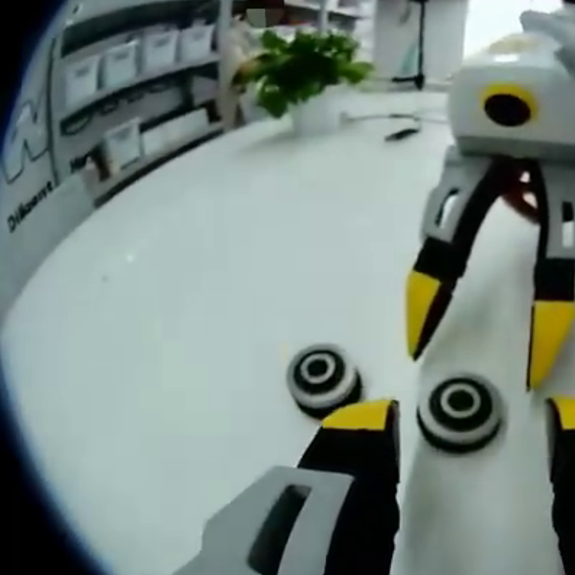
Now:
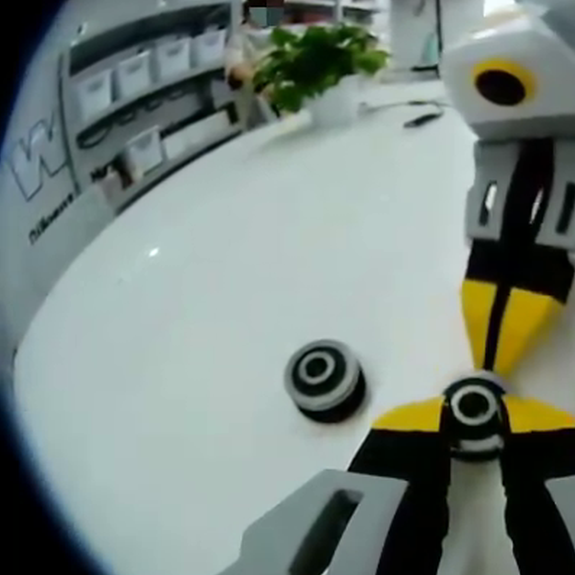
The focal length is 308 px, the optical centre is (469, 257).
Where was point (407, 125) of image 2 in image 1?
[387, 138]
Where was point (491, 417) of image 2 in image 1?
[476, 412]
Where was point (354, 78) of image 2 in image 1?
[337, 88]
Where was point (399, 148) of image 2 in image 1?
[380, 160]
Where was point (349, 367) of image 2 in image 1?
[348, 369]
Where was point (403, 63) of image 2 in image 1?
[383, 72]
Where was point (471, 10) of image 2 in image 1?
[453, 23]
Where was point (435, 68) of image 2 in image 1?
[415, 80]
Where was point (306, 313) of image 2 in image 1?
[298, 318]
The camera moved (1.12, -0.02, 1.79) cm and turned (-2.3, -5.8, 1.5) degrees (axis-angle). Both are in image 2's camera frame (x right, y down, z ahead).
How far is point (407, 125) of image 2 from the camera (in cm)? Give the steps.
In image 1: (387, 138)
Lens distortion: too large to triangulate
Depth by eye ≈ 59.0 cm
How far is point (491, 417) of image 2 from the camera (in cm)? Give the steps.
In image 1: (476, 412)
Lens distortion: too large to triangulate
Depth by eye ≈ 11.1 cm
